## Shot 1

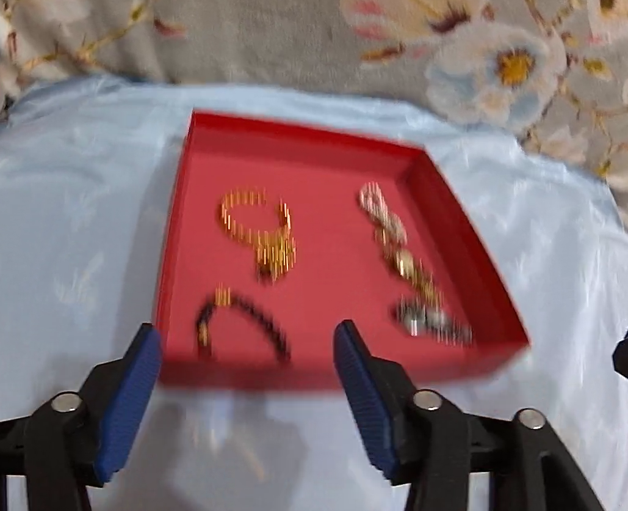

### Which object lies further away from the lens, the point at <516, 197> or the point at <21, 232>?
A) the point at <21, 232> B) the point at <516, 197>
B) the point at <516, 197>

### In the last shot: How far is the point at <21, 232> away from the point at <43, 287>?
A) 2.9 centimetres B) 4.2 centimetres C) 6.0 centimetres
C) 6.0 centimetres

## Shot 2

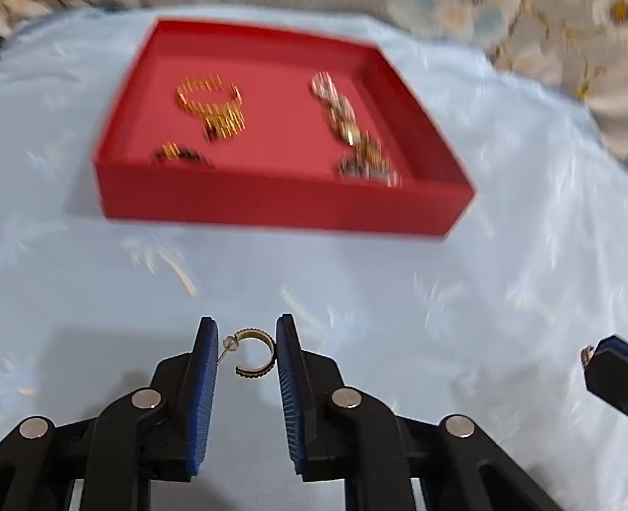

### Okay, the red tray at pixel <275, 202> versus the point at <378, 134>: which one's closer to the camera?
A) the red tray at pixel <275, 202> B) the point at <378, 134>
A) the red tray at pixel <275, 202>

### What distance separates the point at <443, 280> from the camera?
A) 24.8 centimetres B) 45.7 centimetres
A) 24.8 centimetres

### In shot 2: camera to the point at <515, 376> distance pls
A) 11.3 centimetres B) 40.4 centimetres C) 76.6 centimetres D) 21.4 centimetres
D) 21.4 centimetres

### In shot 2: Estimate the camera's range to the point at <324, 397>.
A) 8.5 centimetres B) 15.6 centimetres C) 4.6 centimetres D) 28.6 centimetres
A) 8.5 centimetres

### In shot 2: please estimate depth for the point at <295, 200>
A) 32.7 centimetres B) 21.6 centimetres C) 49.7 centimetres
B) 21.6 centimetres

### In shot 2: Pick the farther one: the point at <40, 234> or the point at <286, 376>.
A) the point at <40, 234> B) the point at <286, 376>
A) the point at <40, 234>

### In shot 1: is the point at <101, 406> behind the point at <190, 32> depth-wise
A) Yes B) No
B) No

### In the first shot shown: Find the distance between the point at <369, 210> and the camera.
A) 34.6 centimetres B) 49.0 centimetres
A) 34.6 centimetres

